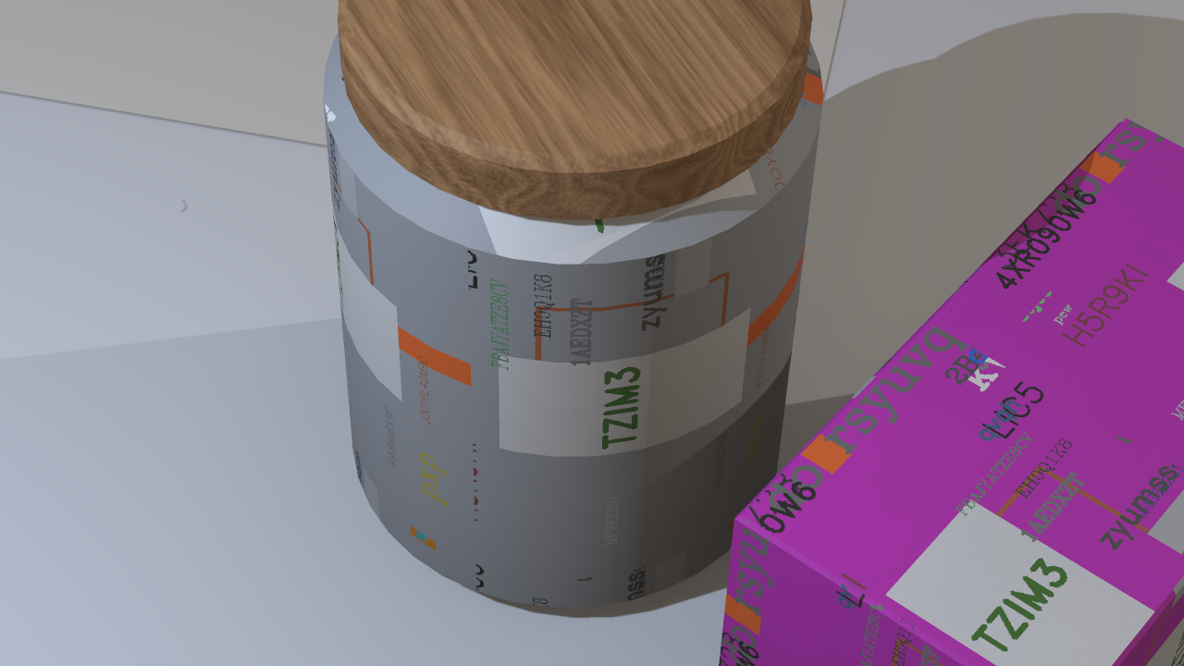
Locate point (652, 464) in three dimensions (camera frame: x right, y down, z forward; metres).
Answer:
(0.011, 0.024, 0.459)

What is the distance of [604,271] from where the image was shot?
415 millimetres

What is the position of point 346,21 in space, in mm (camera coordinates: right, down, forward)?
(-42, -53, 423)

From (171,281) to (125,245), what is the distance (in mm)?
16

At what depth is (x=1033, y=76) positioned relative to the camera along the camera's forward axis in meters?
0.602

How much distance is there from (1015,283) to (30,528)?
205 mm

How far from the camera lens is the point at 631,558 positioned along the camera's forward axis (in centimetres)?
47.9

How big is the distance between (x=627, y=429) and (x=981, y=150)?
0.172 m

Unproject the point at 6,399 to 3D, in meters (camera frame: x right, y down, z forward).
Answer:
(-0.125, 0.014, 0.529)

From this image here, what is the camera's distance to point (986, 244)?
0.565 meters

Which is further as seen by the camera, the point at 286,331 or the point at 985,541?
the point at 286,331

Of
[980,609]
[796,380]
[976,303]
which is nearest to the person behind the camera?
[980,609]

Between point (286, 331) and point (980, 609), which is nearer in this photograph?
point (980, 609)

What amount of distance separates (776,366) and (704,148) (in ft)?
0.248

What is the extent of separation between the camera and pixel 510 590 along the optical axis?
1.597ft

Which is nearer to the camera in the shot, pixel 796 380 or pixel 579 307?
pixel 579 307

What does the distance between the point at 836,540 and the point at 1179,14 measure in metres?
0.255

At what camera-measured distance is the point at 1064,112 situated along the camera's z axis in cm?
59.4

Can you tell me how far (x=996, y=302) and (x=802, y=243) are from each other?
37mm

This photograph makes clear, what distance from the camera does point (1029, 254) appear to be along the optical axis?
1.512 ft

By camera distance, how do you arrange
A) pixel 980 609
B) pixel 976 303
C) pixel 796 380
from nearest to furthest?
pixel 980 609 < pixel 976 303 < pixel 796 380

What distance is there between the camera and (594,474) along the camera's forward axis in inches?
17.99

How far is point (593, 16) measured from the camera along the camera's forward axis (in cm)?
42.5
